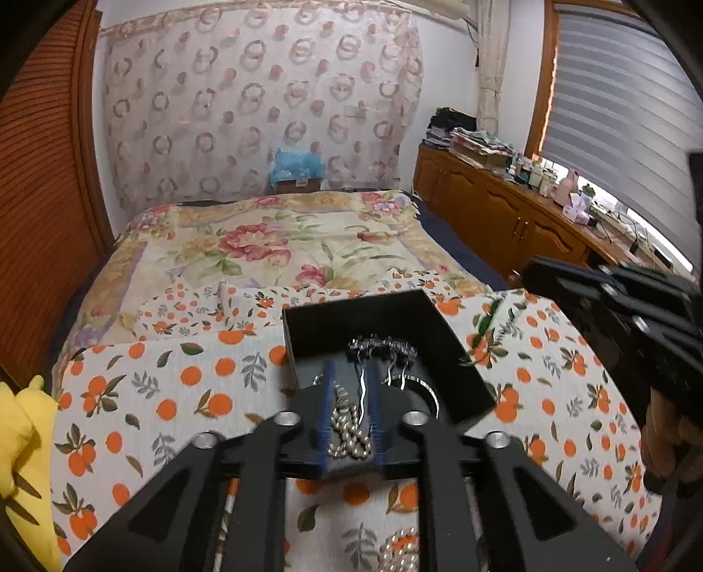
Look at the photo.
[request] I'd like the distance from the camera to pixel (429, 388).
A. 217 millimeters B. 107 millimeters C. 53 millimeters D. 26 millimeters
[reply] A
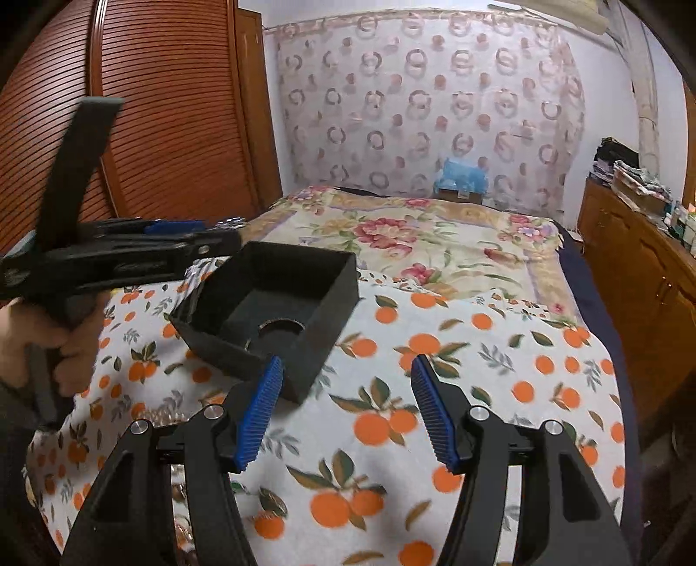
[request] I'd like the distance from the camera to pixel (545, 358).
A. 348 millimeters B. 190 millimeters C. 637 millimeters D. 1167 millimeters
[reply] B
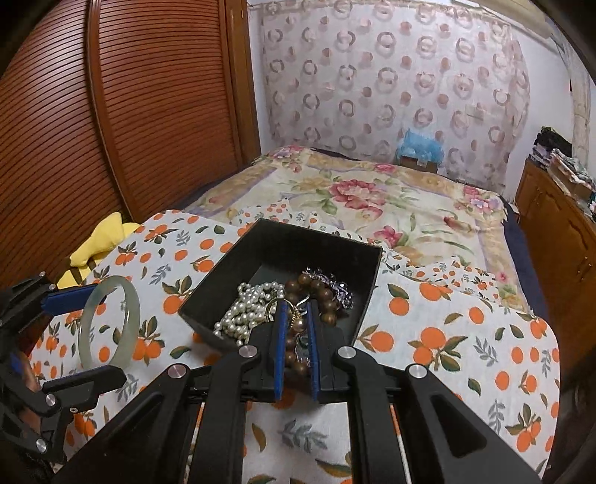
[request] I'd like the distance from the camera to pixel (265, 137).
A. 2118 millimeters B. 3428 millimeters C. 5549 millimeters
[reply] A
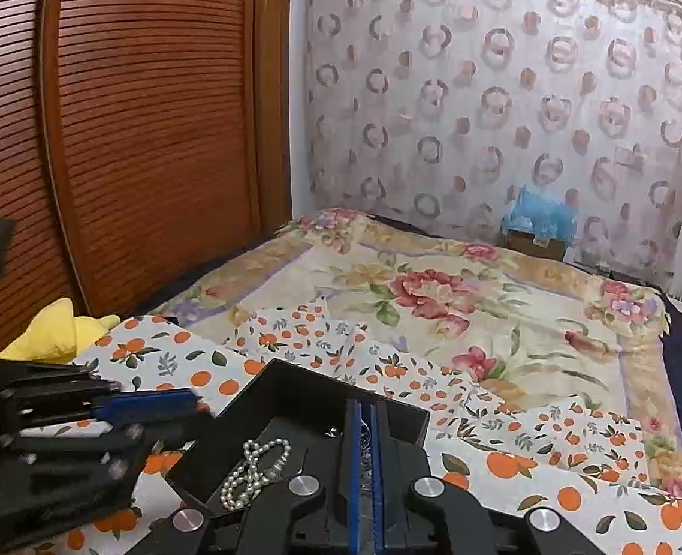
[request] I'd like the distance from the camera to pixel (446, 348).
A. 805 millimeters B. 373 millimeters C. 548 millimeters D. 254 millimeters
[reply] A
